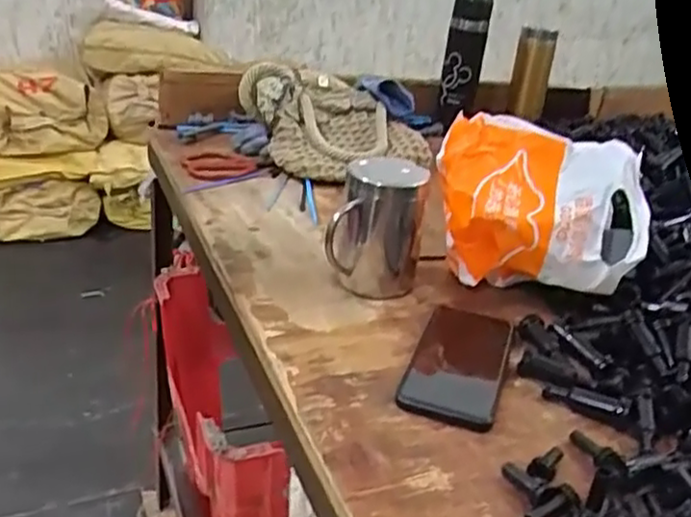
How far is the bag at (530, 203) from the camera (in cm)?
69.5
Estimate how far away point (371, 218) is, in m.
0.65
